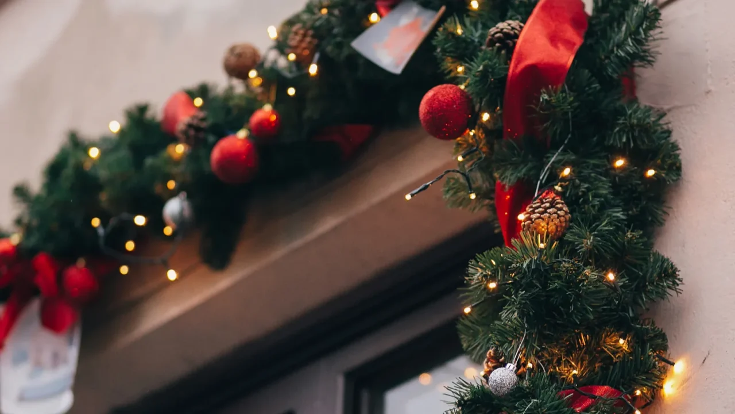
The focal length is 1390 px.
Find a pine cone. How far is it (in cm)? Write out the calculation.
Location: (546, 216)
Edges: (523, 226), (567, 207)
Size in the image = √((567 - 523)² + (226 - 207)²) = 48 px
Real size ≈ 4.9 cm
Distance from the camera = focal length × real size / size in the image = 1390 × 4.9 / 48 = 141.9 cm
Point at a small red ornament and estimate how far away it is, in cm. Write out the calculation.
Location: (445, 111)
Edges: (440, 138), (451, 84)
Size in the image = √((451 - 440)² + (138 - 84)²) = 55 px
Real size ≈ 6.1 cm
Distance from the camera = focal length × real size / size in the image = 1390 × 6.1 / 55 = 154.2 cm
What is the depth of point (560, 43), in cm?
154.1
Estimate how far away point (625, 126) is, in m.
1.51
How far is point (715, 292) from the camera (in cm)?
144.9
